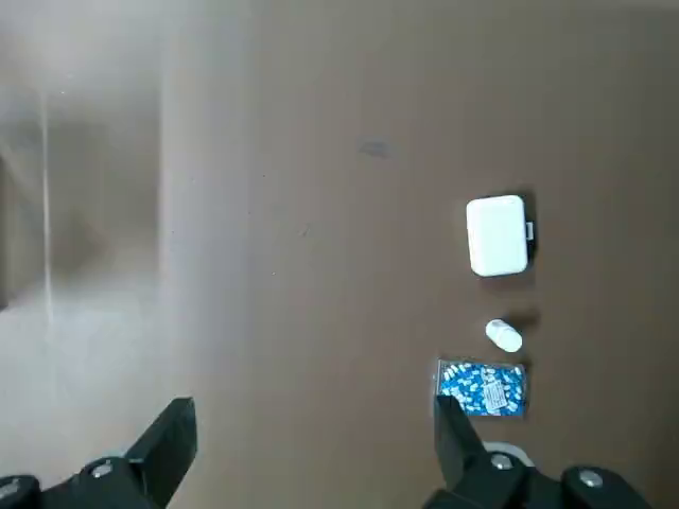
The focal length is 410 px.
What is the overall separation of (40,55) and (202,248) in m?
0.340

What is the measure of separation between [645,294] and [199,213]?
666mm

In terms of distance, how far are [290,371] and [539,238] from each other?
0.417 m

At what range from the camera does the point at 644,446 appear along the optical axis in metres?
0.635

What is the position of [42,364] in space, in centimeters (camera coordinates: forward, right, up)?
(61.5, -45.0, -16.3)

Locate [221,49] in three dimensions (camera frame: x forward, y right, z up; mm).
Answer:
(561, -164, 285)

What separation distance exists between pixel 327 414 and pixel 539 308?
356 mm

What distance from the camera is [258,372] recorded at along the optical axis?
617mm

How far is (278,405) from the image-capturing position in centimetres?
62.3

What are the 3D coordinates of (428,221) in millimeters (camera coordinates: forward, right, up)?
(591, 125, 51)

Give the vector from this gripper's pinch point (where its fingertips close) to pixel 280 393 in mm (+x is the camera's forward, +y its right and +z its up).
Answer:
(466, -83, -154)

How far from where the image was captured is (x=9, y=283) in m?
0.600

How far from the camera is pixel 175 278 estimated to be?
0.600 metres

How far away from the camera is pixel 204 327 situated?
0.609 m

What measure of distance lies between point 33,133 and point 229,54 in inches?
11.76

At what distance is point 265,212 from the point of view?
58.9cm

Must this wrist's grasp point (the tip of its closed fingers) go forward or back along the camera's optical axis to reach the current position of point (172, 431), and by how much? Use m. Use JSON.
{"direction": "back", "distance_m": 0.035}

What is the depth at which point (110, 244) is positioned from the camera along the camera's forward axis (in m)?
0.593

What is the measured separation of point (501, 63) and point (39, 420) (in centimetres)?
86.2

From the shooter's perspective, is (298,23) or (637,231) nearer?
(298,23)

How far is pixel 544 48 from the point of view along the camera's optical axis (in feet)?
1.847

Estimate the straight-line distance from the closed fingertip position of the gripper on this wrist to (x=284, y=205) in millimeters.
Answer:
456

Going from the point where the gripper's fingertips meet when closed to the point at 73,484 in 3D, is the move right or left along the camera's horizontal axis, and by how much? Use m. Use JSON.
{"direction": "left", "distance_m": 0.053}
